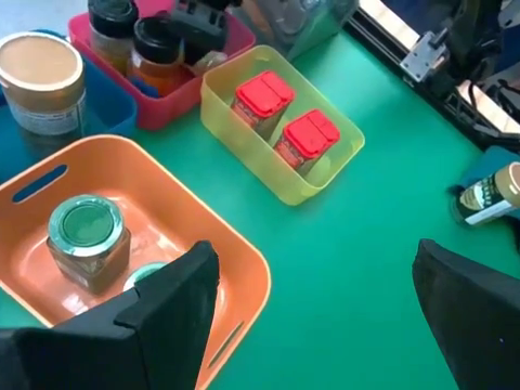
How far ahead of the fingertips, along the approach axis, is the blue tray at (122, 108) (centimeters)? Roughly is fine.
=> 27 cm
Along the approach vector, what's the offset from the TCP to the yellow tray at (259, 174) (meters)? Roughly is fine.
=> 0.31 m
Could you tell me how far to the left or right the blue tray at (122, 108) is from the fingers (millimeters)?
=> left 174 mm
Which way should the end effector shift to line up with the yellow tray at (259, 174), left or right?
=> left
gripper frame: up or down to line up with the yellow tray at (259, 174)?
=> down
